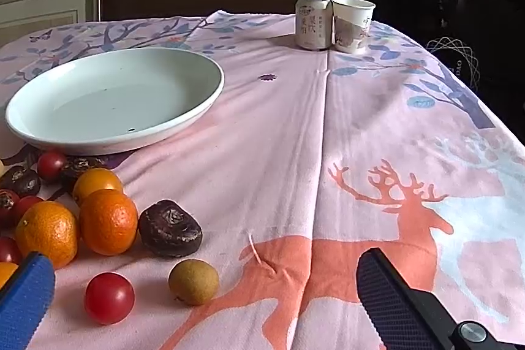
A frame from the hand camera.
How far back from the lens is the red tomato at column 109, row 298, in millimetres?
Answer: 194
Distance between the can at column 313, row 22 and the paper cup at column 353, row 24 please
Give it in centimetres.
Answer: 6.7
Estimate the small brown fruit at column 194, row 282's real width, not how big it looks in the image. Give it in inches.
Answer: 1.2
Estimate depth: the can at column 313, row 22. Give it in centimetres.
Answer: 58.7
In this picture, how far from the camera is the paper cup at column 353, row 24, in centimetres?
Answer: 55.9
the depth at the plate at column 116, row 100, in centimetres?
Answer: 45.4
